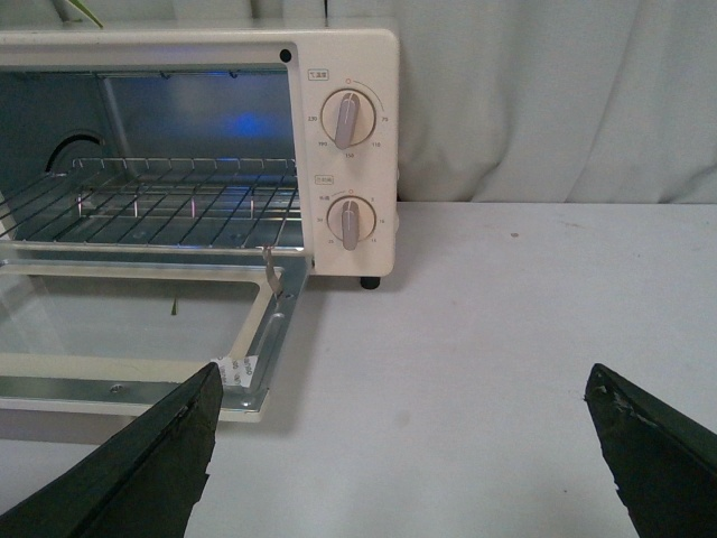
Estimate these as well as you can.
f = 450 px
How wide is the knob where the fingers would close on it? Something like 3.4 centimeters.
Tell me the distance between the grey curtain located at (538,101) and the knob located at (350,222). Roughly 29.1 centimeters in a straight line.
